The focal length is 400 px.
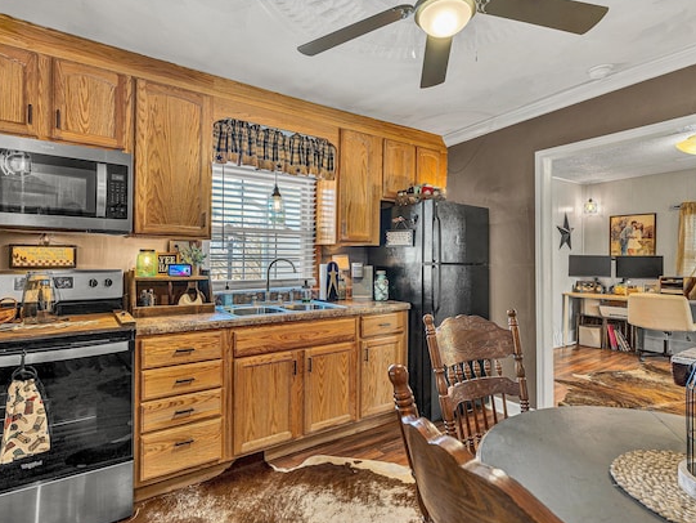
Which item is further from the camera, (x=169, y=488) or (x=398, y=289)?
(x=398, y=289)

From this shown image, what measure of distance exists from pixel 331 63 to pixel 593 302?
18.5ft

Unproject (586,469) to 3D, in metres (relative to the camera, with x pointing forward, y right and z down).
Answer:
(0.97, 0.56, 0.49)

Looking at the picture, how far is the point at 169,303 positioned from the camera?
2561 millimetres

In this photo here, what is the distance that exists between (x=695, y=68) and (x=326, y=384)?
116 inches

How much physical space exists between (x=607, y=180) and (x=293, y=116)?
5.66m

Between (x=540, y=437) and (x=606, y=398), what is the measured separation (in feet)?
11.2

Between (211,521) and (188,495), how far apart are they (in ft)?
0.99

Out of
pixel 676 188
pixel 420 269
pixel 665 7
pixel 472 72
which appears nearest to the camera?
pixel 665 7

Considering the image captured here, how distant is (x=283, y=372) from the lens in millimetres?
2571

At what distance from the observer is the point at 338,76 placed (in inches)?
103

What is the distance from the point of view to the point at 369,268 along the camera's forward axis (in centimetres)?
358

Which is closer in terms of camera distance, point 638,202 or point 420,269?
point 420,269

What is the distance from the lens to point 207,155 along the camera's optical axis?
8.51ft

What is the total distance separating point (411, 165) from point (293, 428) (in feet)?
7.92

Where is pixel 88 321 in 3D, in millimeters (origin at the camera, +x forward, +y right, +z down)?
(2067, -1370, 314)

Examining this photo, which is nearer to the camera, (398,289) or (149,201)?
(149,201)

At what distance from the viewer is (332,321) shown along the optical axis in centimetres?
280

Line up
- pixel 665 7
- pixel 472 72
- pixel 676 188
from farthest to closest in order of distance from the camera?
pixel 676 188, pixel 472 72, pixel 665 7

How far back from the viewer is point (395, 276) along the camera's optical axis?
341cm

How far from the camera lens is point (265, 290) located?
3.18m

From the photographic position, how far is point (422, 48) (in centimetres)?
221

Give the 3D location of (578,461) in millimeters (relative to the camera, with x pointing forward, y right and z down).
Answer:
(1010, 560, 488)
